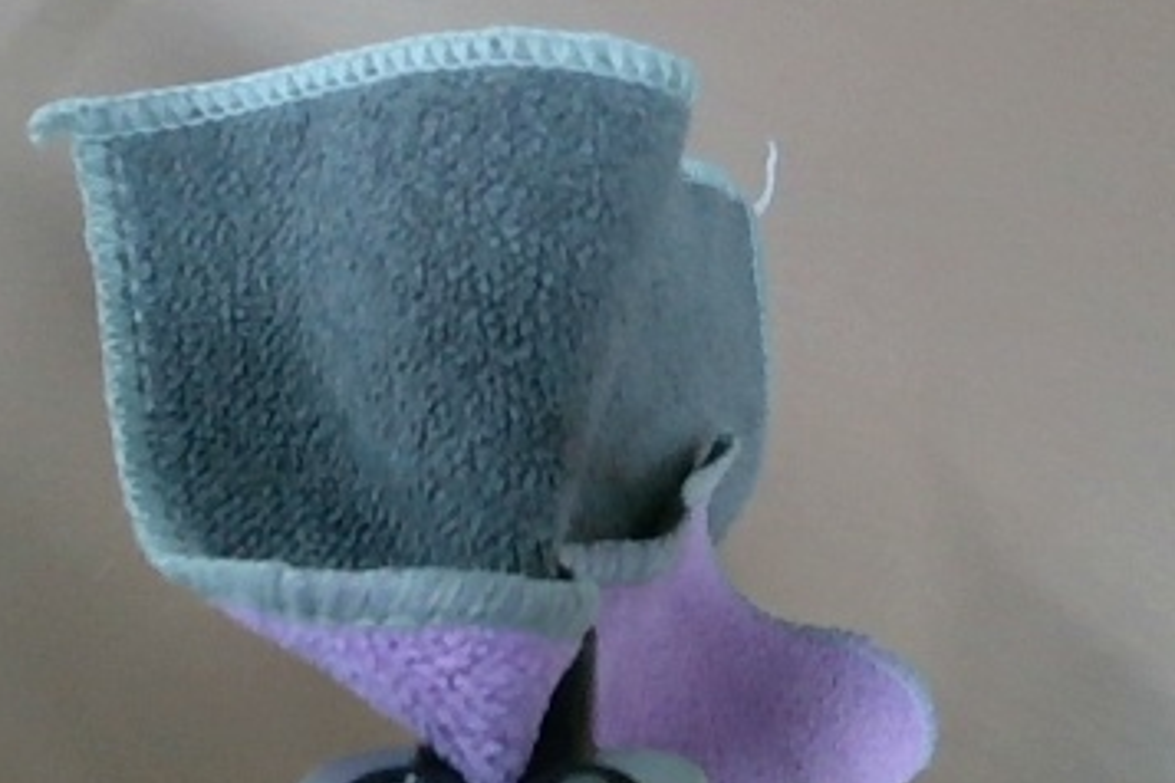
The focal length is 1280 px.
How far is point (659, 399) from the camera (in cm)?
17.9
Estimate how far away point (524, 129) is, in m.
0.168
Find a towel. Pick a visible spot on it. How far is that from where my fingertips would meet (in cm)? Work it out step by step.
Where the fingertips would meet: at (523, 685), depth ≈ 16.4 cm
Towel: at (436, 350), depth ≈ 16.7 cm
Ahead = object depth − fingertip depth = 16.7 − 16.4 = 0.3 cm
Right of the fingertips ≈ -1.2 cm
Down from the fingertips ≈ -4.3 cm
Straight-line distance = √(ahead² + right² + down²) = √(0.3² + (-1.2)² + (-4.3)²) = 4.5 cm
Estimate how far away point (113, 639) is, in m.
0.475
